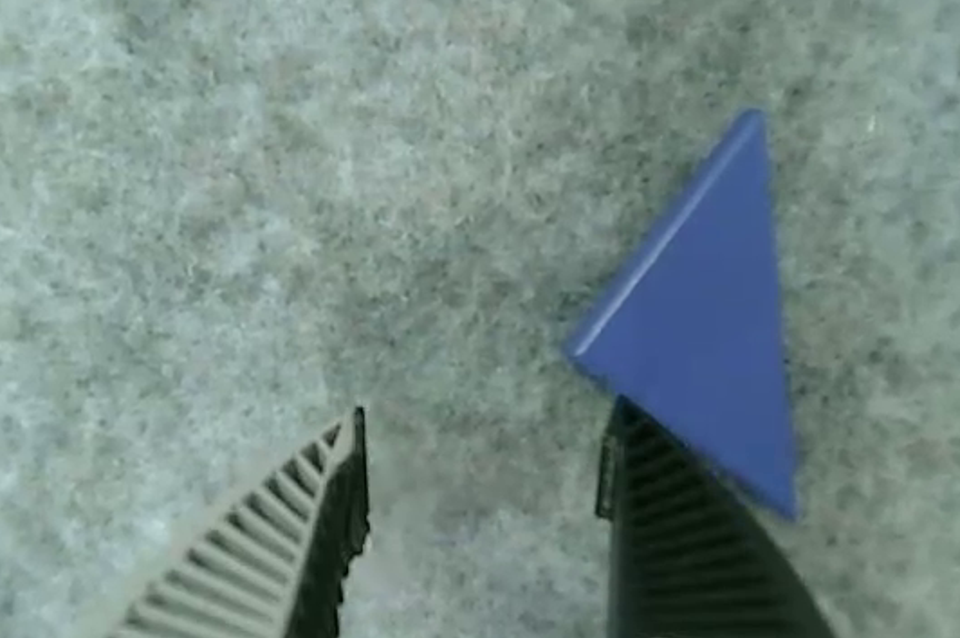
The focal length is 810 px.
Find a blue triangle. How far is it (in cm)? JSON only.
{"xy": [683, 332], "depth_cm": 13.1}
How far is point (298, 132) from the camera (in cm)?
13.0
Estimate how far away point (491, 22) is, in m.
0.131
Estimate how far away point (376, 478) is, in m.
0.137
